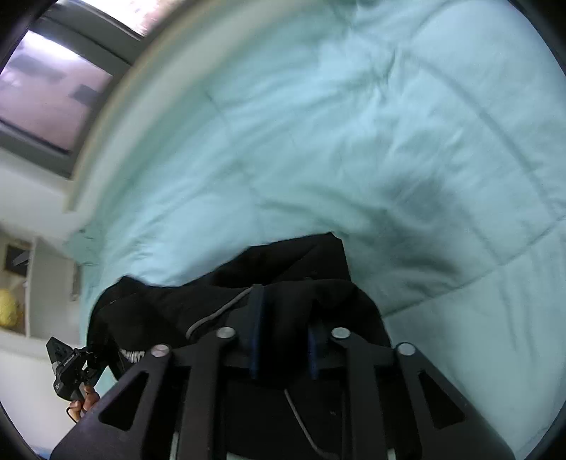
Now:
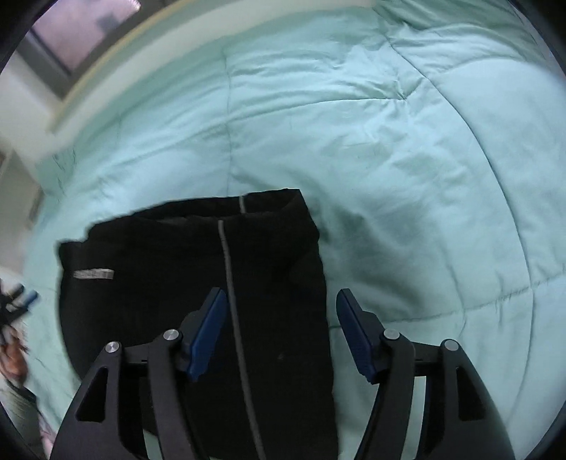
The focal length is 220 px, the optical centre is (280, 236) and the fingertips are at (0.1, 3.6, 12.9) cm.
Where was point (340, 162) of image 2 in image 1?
[350, 164]
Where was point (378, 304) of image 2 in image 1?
[420, 283]
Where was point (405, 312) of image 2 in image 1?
[447, 283]
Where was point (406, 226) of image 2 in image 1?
[426, 204]
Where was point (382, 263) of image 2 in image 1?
[414, 245]
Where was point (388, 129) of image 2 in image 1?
[382, 117]
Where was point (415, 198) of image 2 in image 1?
[427, 175]
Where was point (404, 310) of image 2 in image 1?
[445, 282]
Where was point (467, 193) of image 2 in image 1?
[471, 153]
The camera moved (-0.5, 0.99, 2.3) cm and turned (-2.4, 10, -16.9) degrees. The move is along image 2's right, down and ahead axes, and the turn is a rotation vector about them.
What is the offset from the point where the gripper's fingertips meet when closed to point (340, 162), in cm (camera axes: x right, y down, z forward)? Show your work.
Match in image 1: (350, 164)
Lens distortion: too large to triangulate
Depth by eye ≈ 26.3 cm
Right of the camera ≈ 7.6 cm
Down from the camera ≈ -9.5 cm
From the fingertips = (right, down, depth) − fingertips = (7.6, -9.5, 26.3) − (0.1, 3.6, 12.9) = (7.5, -13.1, 13.4) cm
Between the fingers? no
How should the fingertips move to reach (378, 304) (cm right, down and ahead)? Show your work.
Match in image 1: (420, 283)
Lens distortion: too large to triangulate
Depth by eye ≈ 20.7 cm
Right of the camera ≈ 10.2 cm
Down from the camera ≈ 7.1 cm
From the fingertips = (right, down, depth) − fingertips = (10.2, 7.1, 20.7) − (0.1, 3.6, 12.9) = (10.1, 3.5, 7.8) cm
Between the fingers? no
